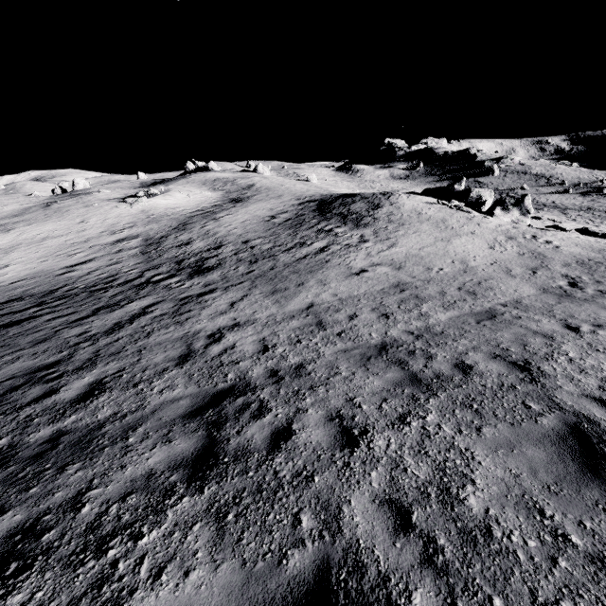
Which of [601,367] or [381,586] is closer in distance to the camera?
[381,586]

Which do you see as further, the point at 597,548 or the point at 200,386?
the point at 200,386

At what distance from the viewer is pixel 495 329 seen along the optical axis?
324 inches

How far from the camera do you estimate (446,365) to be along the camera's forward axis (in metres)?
6.57

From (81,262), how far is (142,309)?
13.7 metres

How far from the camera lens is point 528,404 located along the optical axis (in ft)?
16.3

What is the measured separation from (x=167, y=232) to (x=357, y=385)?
2757 centimetres

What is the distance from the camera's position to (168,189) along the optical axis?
4481cm

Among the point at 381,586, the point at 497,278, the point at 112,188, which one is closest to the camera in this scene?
the point at 381,586

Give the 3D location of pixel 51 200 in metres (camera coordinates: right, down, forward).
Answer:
(-33.45, -13.67, 40.31)

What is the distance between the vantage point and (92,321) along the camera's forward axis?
11.5 metres

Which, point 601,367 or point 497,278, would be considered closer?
point 601,367

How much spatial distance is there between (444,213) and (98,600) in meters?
27.9

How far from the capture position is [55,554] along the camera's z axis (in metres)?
3.15

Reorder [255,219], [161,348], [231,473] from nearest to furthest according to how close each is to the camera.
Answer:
[231,473]
[161,348]
[255,219]

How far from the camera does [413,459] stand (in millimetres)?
4047

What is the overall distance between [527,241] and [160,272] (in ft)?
73.0

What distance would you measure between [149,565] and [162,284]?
48.2ft

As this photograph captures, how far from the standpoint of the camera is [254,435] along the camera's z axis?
486cm

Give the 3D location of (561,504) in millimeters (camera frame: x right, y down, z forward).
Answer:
(2801, 2176, 3277)

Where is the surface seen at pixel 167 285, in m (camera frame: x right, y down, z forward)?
(-7.06, -0.91, 15.73)

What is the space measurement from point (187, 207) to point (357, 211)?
74.4ft

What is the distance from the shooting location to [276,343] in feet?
28.1
